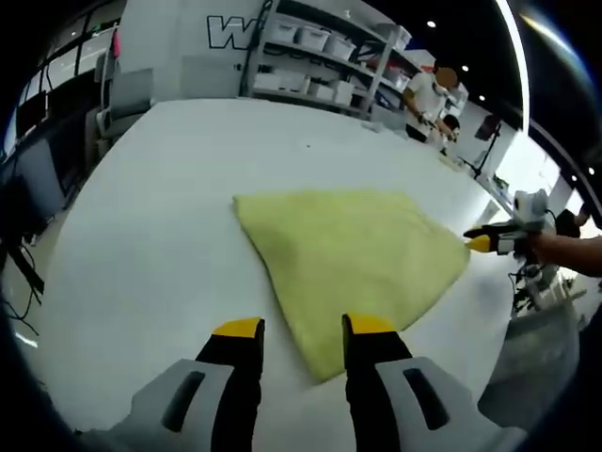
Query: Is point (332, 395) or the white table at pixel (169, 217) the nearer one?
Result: Point (332, 395)
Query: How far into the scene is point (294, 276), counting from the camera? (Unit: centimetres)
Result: 18.0 cm
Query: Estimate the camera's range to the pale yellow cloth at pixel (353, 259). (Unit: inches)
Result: 8.5 in
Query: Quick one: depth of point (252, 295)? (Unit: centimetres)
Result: 16.2 cm
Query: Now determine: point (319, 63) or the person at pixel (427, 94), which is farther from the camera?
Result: Point (319, 63)
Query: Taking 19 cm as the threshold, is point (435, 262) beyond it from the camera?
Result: Yes
